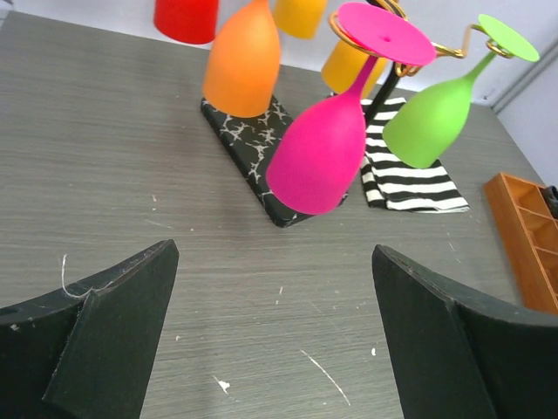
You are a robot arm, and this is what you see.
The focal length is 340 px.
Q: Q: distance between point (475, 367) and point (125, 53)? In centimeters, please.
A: approximately 68.6 centimeters
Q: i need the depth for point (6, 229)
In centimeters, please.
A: approximately 37.3 centimeters
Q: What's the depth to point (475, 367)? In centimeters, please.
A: approximately 7.2 centimeters
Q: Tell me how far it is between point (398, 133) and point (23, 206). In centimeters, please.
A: approximately 46.6 centimeters
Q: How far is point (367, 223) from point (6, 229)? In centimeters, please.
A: approximately 47.5 centimeters
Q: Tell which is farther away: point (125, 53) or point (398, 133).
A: point (125, 53)
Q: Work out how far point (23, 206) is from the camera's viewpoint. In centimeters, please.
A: approximately 39.2 centimeters
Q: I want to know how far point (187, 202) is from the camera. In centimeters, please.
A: approximately 46.4 centimeters
